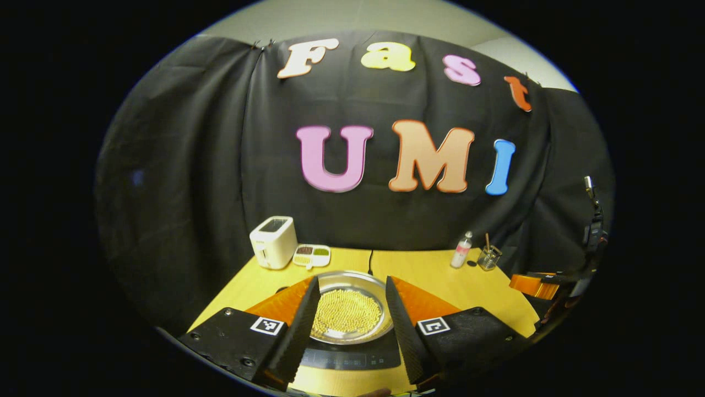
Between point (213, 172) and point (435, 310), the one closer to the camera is point (435, 310).
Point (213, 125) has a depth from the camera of 0.519 m.
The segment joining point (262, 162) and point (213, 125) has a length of 0.330 m.
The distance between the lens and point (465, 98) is 0.523 m.
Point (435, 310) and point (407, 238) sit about 0.759 m from each other.
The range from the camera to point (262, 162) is 0.706 m.
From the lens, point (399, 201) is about 0.727 m away.
